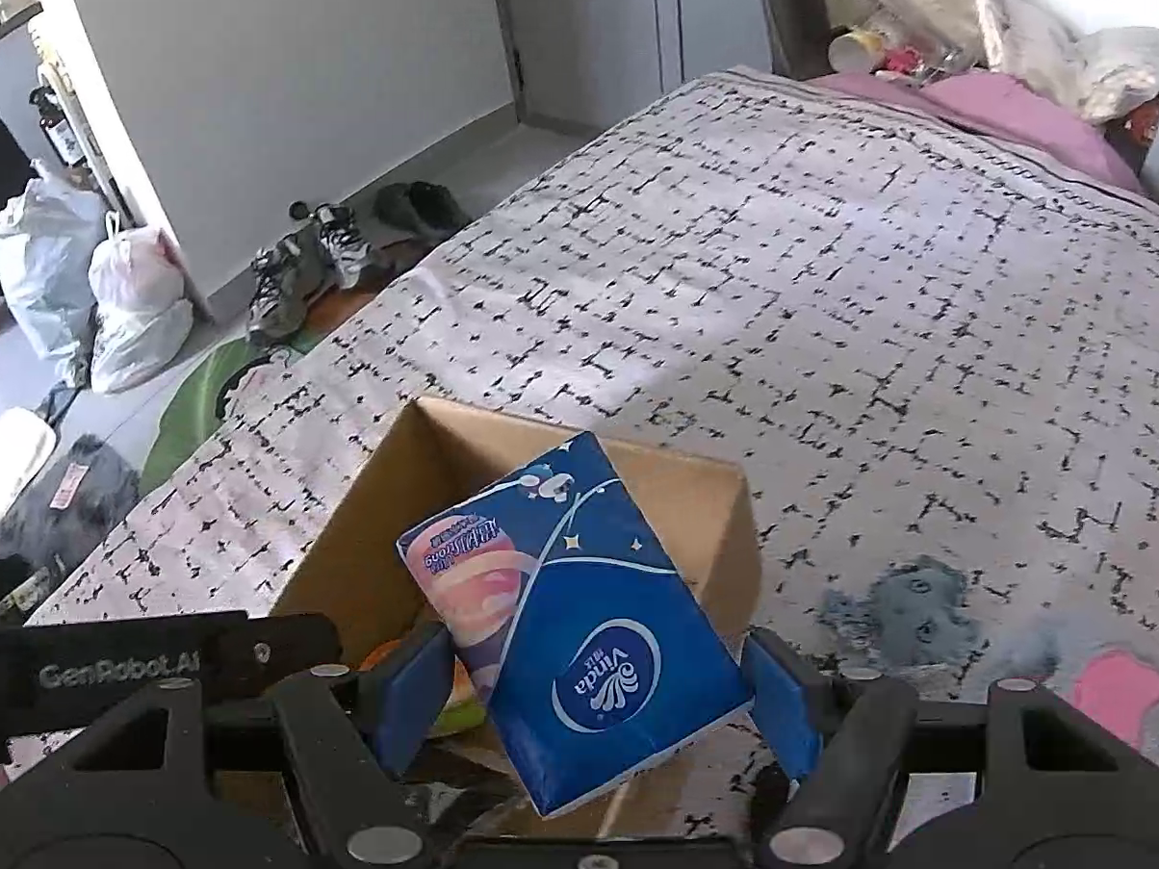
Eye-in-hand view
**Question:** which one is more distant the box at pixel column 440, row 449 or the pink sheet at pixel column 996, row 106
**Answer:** the pink sheet

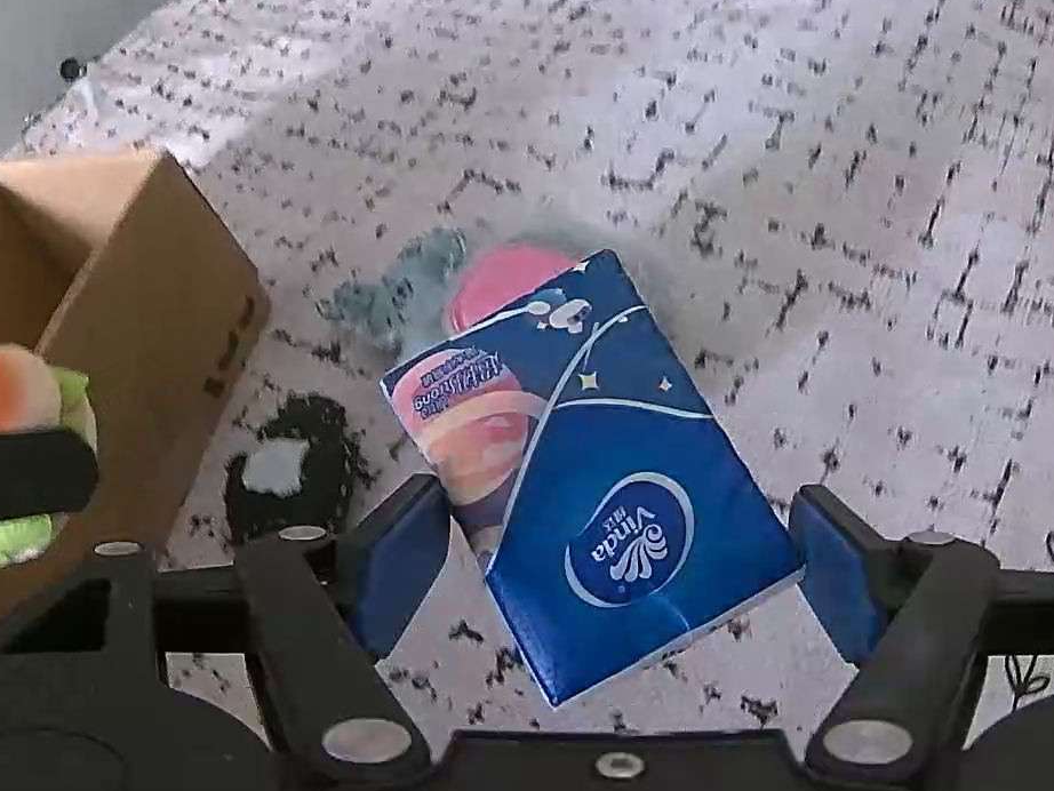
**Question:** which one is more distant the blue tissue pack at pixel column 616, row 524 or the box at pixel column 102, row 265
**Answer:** the box

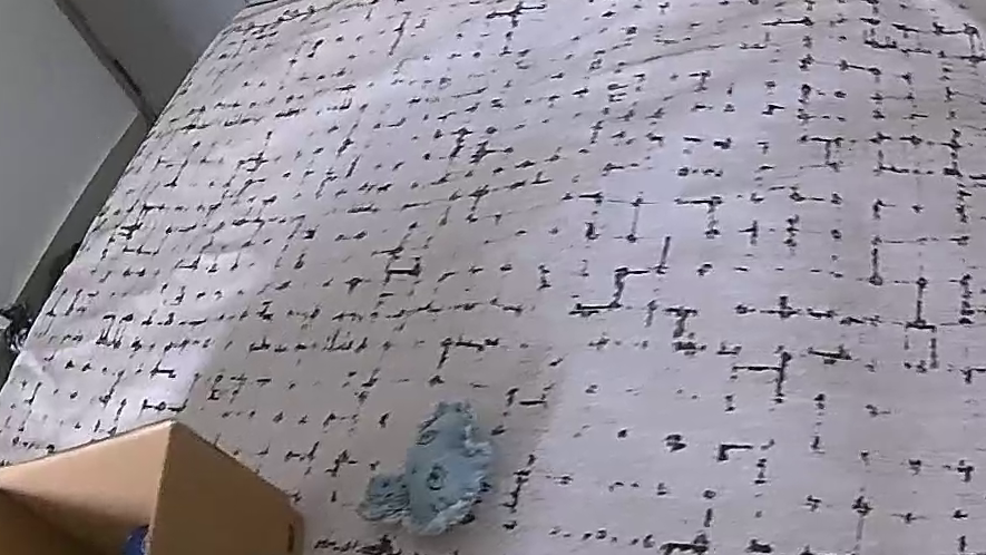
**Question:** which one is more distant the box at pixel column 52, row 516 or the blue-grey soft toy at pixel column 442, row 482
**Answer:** the box

